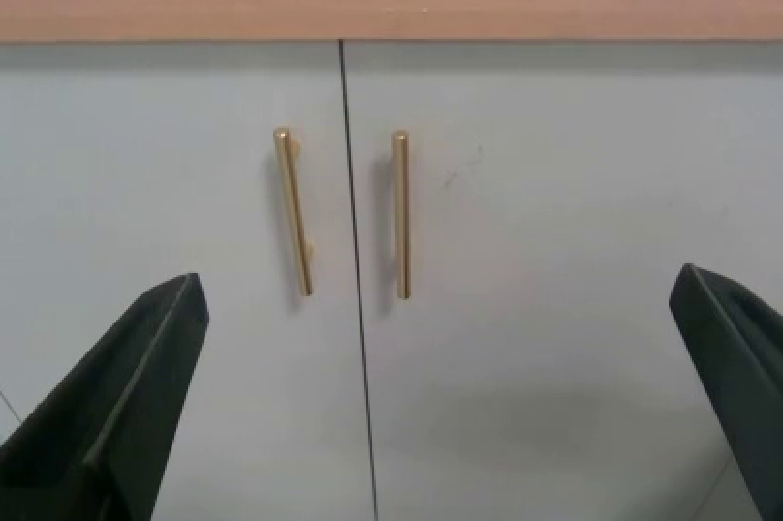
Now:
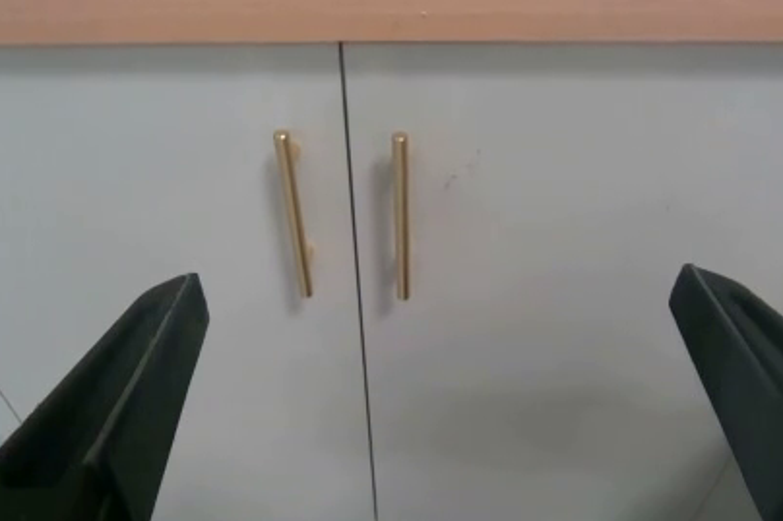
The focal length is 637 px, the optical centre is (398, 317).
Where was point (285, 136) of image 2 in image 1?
[286, 134]
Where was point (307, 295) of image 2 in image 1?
[306, 293]
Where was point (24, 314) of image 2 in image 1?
[23, 313]
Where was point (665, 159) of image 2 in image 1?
[667, 158]
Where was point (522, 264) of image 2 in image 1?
[523, 263]
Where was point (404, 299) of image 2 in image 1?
[404, 298]
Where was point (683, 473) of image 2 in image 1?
[683, 472]
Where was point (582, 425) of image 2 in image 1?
[583, 424]
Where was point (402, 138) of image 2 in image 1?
[402, 136]
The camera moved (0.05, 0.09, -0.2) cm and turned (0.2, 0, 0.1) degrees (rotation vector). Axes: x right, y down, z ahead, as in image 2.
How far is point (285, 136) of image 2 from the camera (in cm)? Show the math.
In image 1: (286, 134)
Lens distortion: small
Without the rotation = (286, 134) rotated by (-0.2, 0, -0.1) degrees = (286, 137)
Shift in x = 286 - 285 = 1 px, too small to triangulate
Depth: about 40.7 cm
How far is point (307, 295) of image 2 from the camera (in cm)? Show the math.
In image 1: (306, 293)
Lens distortion: small
Without the rotation = (306, 293) rotated by (-0.2, 0, -0.1) degrees = (306, 295)
Shift in x = 306 - 307 = -1 px, too small to triangulate
Depth: about 50.5 cm
